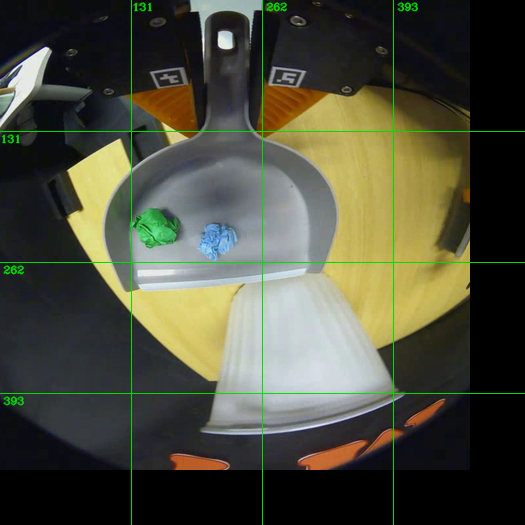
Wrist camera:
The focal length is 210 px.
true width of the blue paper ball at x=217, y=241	1.1 in
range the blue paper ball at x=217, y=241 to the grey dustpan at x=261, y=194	2.3 in
